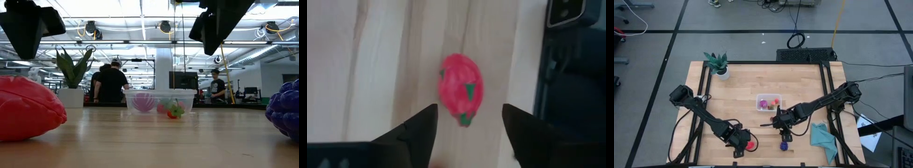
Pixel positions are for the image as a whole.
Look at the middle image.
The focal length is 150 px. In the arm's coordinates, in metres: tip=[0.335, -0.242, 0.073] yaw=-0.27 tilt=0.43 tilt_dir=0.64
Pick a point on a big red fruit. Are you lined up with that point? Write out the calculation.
Big red fruit: at (461, 91)
Where the gripper would land: (459, 105)
Offset right in the image: about 0.003 m
Offset up in the image: about 0.013 m
Image right, in the arm's axes = (cos(yaw), sin(yaw)) = (cos(-0.27), sin(-0.27)) = (0.964, -0.267)
Image up, in the arm's axes = (-sin(yaw), cos(yaw)) = (0.267, 0.964)
Move = offset right * image right + offset up * image up = 0.003 * (0.964, -0.267) + 0.013 * (0.267, 0.964) = (0.006, 0.012) m
Goal = tip + move = (0.335, -0.242) + (0.006, 0.012) = (0.341, -0.230) m
Distance to move = sqrt(0.006^2 + 0.012^2) = 0.013 m
Lined up (within 0.02 m)? 0.013 < 0.02, so yes
